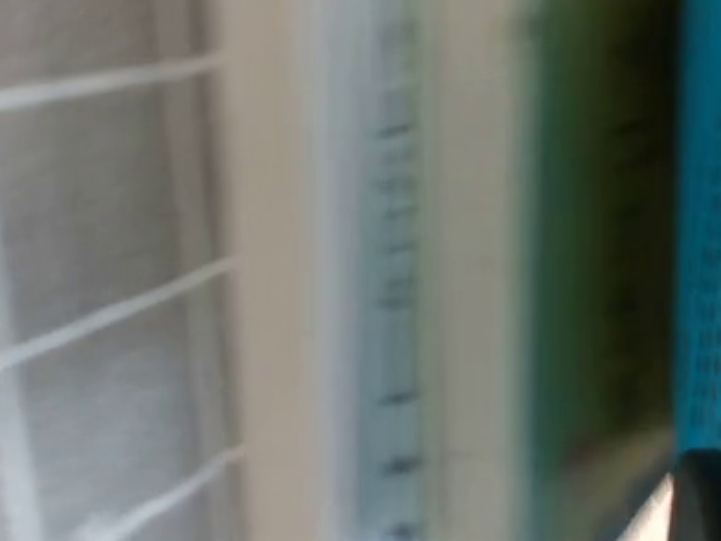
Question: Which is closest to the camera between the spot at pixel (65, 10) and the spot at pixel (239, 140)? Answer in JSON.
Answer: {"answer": "spot at pixel (65, 10)"}

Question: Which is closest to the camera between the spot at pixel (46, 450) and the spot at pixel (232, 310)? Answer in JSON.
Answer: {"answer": "spot at pixel (46, 450)"}

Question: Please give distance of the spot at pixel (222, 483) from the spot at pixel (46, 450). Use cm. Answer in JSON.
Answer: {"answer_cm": 4.9}

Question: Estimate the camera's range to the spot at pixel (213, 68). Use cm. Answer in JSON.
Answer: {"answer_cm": 21.7}

